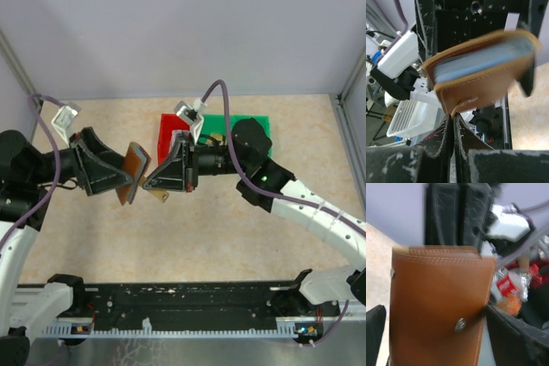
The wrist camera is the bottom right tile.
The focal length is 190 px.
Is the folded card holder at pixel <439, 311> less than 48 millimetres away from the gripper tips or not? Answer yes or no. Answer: Yes
